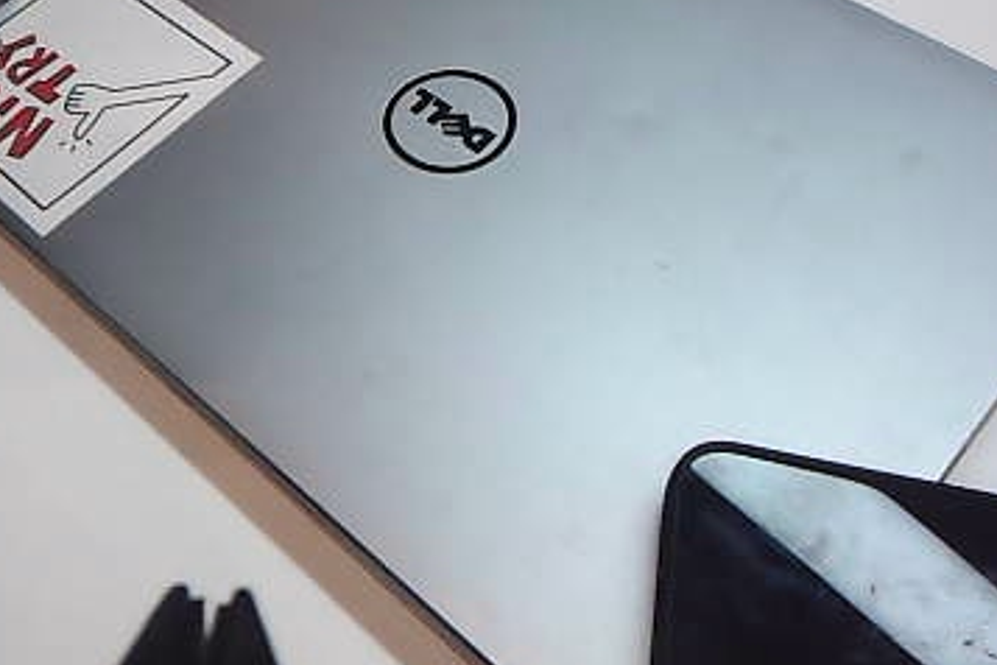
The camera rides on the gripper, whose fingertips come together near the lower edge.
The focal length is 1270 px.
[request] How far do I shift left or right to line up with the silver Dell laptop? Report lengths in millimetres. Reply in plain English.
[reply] The arm's lateral step to align the jaws with the silver Dell laptop is 50 mm to the right.
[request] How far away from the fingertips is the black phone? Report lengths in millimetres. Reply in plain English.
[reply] The black phone lies roughly 228 mm from the fingertips.
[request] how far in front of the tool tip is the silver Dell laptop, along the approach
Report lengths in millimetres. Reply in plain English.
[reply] Only counting the approach direction, the silver Dell laptop is forward of the fingertip plane by 245 mm.
